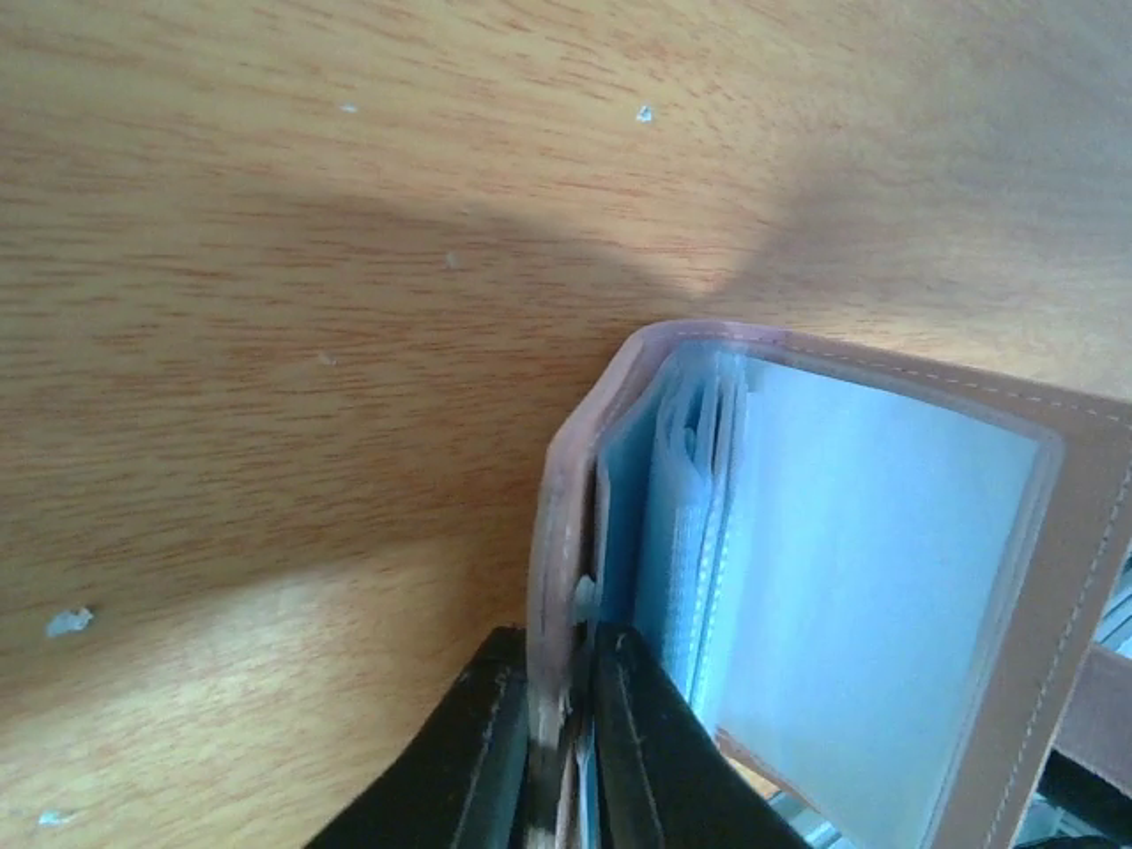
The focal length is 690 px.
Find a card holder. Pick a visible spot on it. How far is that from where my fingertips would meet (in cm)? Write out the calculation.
Where the fingertips would meet: pixel (565, 664), depth ≈ 9.5 cm
Card holder: pixel (803, 512), depth ≈ 12.0 cm
Ahead = object depth − fingertip depth = 12.0 − 9.5 = 2.5 cm
Right of the fingertips ≈ 4.2 cm
Down from the fingertips ≈ -1.8 cm
Straight-line distance = √(ahead² + right² + down²) = √(2.5² + 4.2² + (-1.8)²) = 5.2 cm
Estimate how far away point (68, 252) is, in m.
0.076
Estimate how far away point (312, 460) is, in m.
0.101
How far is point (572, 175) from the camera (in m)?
0.113
